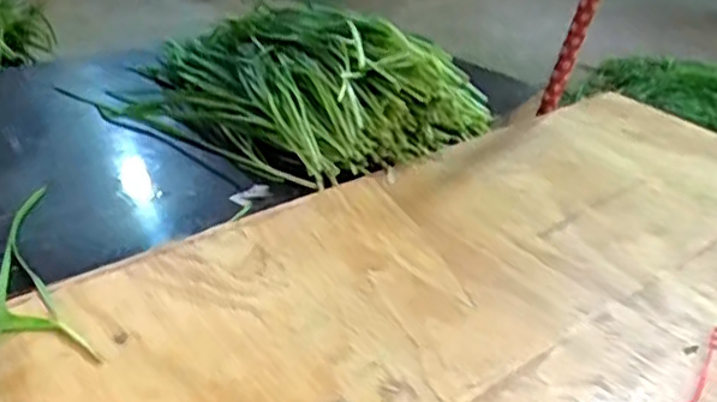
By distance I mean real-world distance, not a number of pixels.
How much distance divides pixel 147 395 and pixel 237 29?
0.642 meters

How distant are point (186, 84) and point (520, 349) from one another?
0.605 m

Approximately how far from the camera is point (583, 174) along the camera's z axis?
89.1cm

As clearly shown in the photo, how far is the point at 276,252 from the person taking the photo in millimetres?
683

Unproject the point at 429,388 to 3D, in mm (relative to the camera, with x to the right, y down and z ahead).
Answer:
(53, 140, 550)

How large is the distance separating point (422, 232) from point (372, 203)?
0.068 m

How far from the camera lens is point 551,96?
3.287 ft

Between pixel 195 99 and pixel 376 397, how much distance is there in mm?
564

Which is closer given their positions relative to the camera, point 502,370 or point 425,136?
point 502,370

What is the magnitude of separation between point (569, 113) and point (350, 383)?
606 mm

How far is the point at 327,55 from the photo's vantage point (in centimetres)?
86.1

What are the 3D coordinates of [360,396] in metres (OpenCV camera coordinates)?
(0.002, 0.142, 0.537)

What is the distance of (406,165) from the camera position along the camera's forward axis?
85.4 centimetres

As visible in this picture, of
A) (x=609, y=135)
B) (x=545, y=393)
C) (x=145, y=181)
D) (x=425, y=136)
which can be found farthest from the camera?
(x=609, y=135)

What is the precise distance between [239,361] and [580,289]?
315 millimetres

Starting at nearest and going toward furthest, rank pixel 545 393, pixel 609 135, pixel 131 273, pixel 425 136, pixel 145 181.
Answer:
pixel 545 393 < pixel 131 273 < pixel 145 181 < pixel 425 136 < pixel 609 135

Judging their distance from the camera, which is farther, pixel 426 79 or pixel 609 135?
pixel 609 135

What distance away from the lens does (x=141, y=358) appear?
557 millimetres

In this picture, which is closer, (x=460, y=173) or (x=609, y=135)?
(x=460, y=173)

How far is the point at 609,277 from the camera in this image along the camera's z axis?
689 millimetres

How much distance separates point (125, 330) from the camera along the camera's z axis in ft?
1.898

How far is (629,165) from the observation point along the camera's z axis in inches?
37.25

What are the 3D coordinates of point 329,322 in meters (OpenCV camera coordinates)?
(-0.024, 0.100, 0.607)
